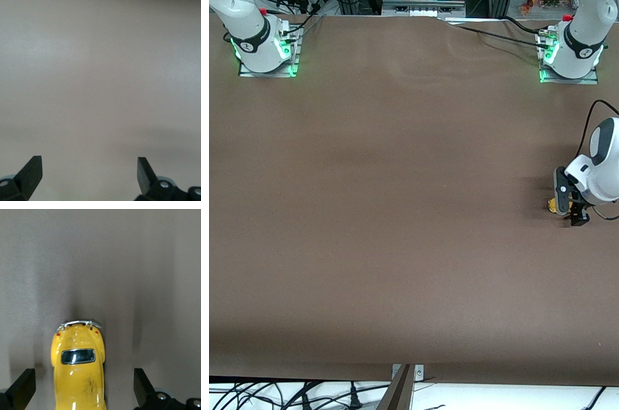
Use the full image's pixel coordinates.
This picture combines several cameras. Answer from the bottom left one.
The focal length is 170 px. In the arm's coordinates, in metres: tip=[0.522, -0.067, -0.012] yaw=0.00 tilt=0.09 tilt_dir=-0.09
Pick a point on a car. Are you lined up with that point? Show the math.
Car: at (78, 371)
Spot straight below the gripper: (85, 371)
Gap right in the image ≈ -0.005 m
Gap up in the image ≈ 0.019 m
Image right, in the arm's axes = (cos(yaw), sin(yaw)) = (cos(0.00), sin(0.00)) = (1.000, 0.000)
Image up, in the arm's axes = (-sin(yaw), cos(yaw)) = (0.000, 1.000)
Move = gap right · image right + gap up · image up = -0.005 · (1.000, 0.000) + 0.019 · (0.000, 1.000) = (-0.005, 0.019) m
New position = tip + move = (0.522, -0.067) + (-0.005, 0.019) = (0.517, -0.048) m
Distance to move = √((-0.005)² + 0.019²) = 0.01965 m
Lined up (within 0.02 m)? 0.01965 < 0.02, so yes
